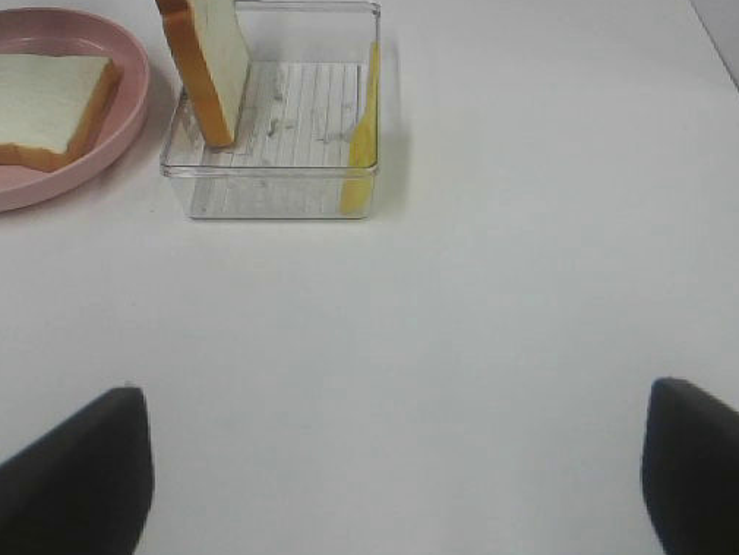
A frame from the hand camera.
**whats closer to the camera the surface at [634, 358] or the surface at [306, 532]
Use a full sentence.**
Out of the surface at [634, 358] and the surface at [306, 532], closest to the camera is the surface at [306, 532].

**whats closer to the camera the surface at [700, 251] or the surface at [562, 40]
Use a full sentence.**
Out of the surface at [700, 251] and the surface at [562, 40], closest to the camera is the surface at [700, 251].

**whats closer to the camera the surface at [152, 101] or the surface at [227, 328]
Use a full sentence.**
Out of the surface at [152, 101] and the surface at [227, 328], closest to the camera is the surface at [227, 328].

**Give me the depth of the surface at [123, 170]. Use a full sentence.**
Along the camera's viewing axis, the surface at [123, 170] is 49.9 centimetres out.

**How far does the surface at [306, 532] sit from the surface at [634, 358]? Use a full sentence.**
The actual distance between the surface at [634, 358] and the surface at [306, 532] is close to 19.7 centimetres.

